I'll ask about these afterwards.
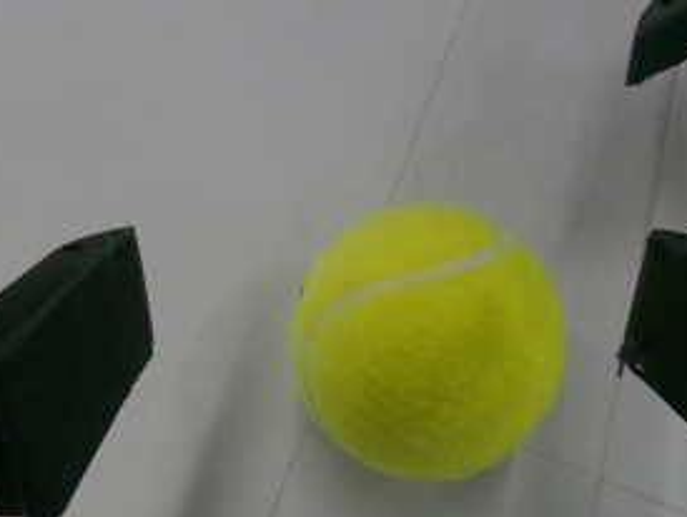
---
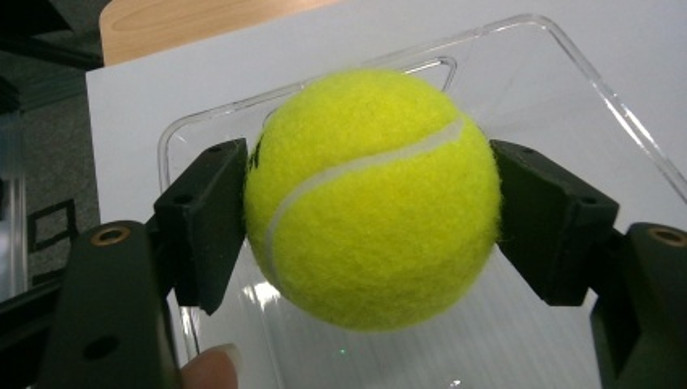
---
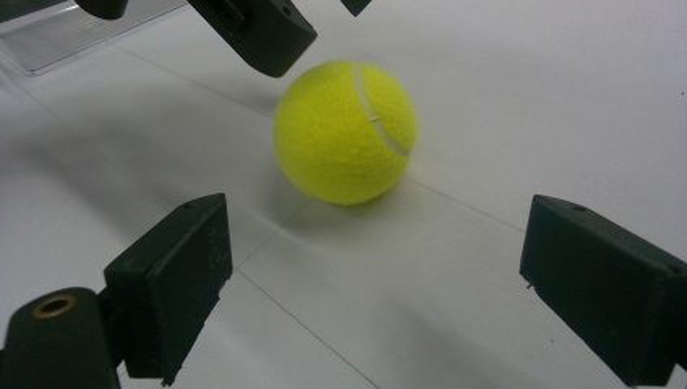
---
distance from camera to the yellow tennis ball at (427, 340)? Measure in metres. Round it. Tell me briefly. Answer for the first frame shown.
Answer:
Somewhere near 0.11 meters.
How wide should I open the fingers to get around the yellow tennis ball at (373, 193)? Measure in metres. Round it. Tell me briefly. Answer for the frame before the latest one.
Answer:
Probably around 0.07 meters.
